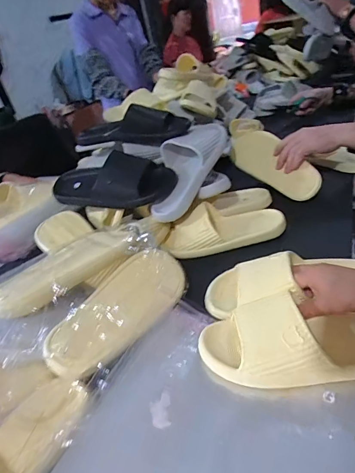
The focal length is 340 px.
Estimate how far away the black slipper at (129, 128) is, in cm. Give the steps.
Opposite edges: (81, 132), (187, 132)
Real size parallel to the image plane: about 24.2 cm
Apparent size = 187 - 81 = 106 px
Distance from the camera = focal length * real size / apparent size = 340 * 24.2 / 106 = 77.6 cm
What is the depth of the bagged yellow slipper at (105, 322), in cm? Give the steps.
Opposite edges: (52, 372), (174, 259)
Real size parallel to the image plane: about 24.8 cm
Apparent size = sqrt((174 - 52)^2 + (372 - 259)^2) = 166 px
Distance from the camera = focal length * real size / apparent size = 340 * 24.8 / 166 = 50.8 cm
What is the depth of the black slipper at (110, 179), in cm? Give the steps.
Opposite edges: (59, 177), (176, 184)
Real size parallel to the image plane: about 25.4 cm
Apparent size = sqrt((176 - 59)^2 + (184 - 177)^2) = 117 px
Distance from the camera = focal length * real size / apparent size = 340 * 25.4 / 117 = 73.8 cm
